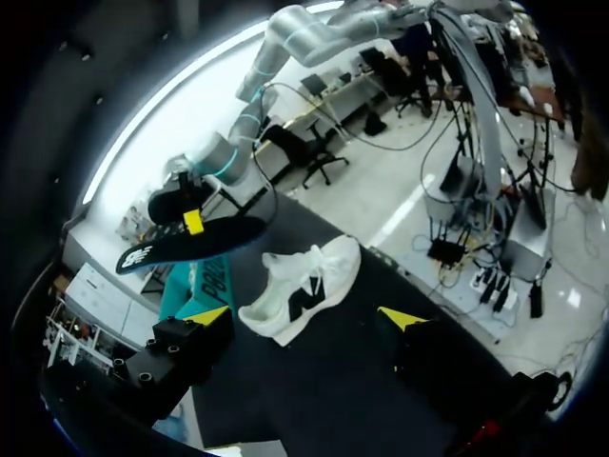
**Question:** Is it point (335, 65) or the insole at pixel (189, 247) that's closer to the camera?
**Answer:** The insole at pixel (189, 247) is closer to the camera.

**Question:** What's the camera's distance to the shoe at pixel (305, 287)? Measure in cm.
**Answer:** 37 cm.

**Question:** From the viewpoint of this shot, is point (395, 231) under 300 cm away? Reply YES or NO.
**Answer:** YES

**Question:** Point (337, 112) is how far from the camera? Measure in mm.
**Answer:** It's about 3279 mm away.

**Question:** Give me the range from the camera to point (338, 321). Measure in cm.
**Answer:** Depth: 37 cm.

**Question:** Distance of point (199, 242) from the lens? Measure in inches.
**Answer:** 10 in, roughly.

